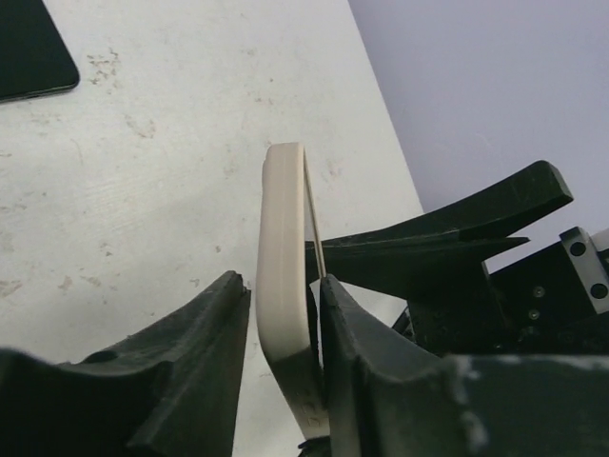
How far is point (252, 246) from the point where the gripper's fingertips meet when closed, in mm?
227

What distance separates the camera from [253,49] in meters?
0.446

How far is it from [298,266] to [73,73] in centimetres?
25.1

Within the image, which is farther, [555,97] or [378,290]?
[555,97]

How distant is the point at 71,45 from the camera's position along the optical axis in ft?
0.913

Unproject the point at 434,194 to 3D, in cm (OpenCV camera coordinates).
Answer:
(23.8, -6.2, 76.1)

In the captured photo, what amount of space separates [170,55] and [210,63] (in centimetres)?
4.7

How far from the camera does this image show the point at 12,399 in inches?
1.44

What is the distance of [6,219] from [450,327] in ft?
0.805

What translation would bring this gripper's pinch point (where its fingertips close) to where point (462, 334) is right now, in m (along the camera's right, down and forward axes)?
(0.086, 0.033, 0.052)

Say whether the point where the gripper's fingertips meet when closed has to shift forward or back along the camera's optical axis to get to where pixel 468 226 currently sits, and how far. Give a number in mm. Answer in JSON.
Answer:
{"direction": "forward", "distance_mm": 38}

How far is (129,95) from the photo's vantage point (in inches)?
12.05

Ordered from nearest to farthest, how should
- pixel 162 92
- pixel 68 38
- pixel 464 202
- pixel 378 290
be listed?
pixel 464 202
pixel 378 290
pixel 68 38
pixel 162 92

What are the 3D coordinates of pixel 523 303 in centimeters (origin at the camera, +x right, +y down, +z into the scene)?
(10.4, 3.5, 19.5)

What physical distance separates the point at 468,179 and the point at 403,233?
592 millimetres

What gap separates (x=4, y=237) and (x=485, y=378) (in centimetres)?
25.9

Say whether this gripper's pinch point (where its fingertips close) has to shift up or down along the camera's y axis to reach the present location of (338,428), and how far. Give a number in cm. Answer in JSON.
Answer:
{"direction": "down", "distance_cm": 2.8}

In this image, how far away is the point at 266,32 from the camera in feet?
1.556

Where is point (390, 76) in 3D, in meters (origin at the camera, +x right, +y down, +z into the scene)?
(0.154, -0.271, 0.742)

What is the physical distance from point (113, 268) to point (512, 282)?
23.4 cm

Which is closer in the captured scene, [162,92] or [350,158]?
[162,92]

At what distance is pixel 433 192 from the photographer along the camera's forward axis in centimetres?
76.2

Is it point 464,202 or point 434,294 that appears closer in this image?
point 464,202

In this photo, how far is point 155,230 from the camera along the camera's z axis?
296 millimetres

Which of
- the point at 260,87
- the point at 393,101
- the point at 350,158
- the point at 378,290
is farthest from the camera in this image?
the point at 393,101

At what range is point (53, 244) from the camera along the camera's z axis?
9.41 inches

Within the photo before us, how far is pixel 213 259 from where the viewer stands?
1.092 ft
